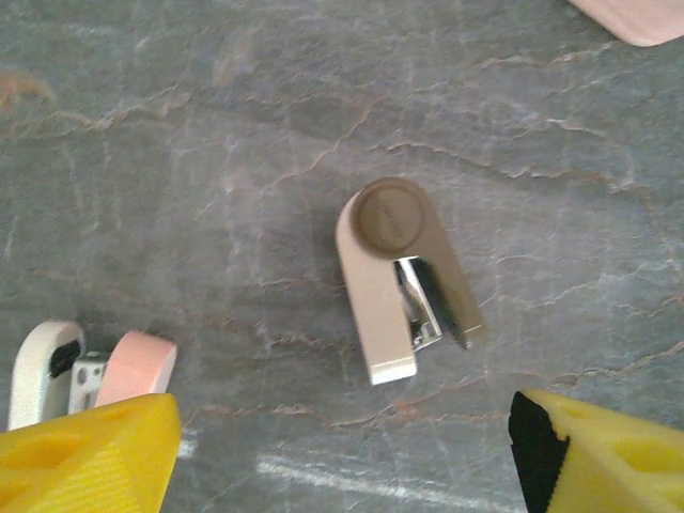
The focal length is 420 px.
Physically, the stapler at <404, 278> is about 5.8 cm in length.
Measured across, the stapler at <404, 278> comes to 3.6 cm.
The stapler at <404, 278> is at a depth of 13.6 cm.
